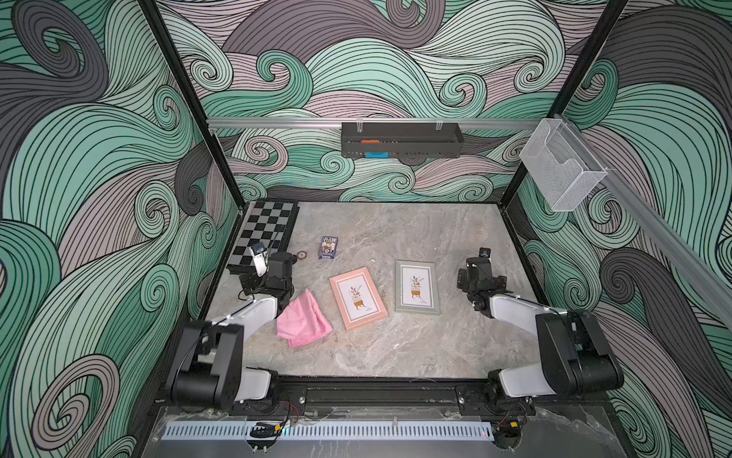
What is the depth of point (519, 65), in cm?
84.7
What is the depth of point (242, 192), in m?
1.24
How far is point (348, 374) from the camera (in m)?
0.80
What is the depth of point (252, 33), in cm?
78.4
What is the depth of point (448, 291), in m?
0.96
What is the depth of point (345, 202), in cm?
127.0
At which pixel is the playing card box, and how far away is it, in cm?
(327, 250), 105.1 cm
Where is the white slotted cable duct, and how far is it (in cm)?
(219, 433), 70.4 cm
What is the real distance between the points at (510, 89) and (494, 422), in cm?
98.1
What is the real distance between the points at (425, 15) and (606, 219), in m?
0.75
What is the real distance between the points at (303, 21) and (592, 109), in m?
0.87
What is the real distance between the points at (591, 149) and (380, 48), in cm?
67.1
